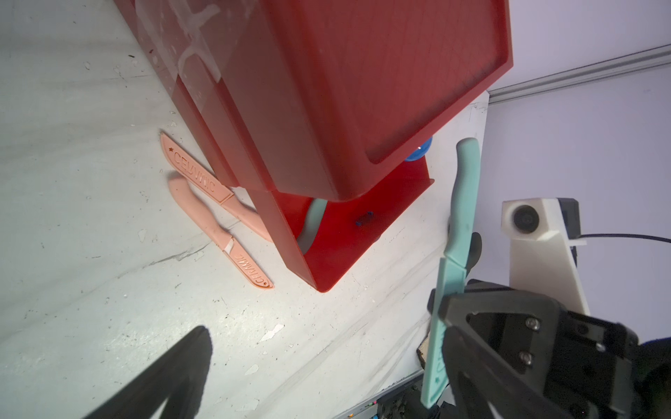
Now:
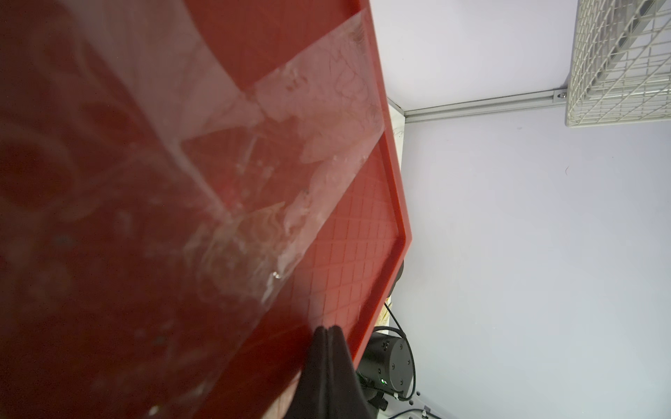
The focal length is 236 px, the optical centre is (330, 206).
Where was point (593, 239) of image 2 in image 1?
out of view
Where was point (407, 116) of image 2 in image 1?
[491, 96]
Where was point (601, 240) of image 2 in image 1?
out of view
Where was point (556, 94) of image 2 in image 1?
out of view
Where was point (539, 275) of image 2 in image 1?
out of view
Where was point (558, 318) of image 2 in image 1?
out of view
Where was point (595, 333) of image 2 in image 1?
out of view
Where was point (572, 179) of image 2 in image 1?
out of view
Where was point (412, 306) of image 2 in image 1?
hidden
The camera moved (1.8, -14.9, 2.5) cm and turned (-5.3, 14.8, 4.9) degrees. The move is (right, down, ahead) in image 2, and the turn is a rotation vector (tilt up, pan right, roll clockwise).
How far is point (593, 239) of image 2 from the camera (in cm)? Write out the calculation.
In image 1: out of view, so can't triangulate
Depth ≈ 53.6 cm
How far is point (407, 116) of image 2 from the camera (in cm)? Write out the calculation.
In image 1: (491, 96)
Lens distortion: small
Corrected for the turn = (491, 96) rotated by (5.3, -14.8, -4.9) degrees = (409, 74)
Shift in y = 74 - 116 = -42 px
Pixels from centre = 74 - 206 = -132 px
Depth = (focal length × move down - pixels from centre × move ahead) / shift = (236 × (-14.9) - (-132) × 2.5) / (-42) = (-3516.4 - (-330)) / (-42) = -3186.4 / (-42) = 75.9 cm
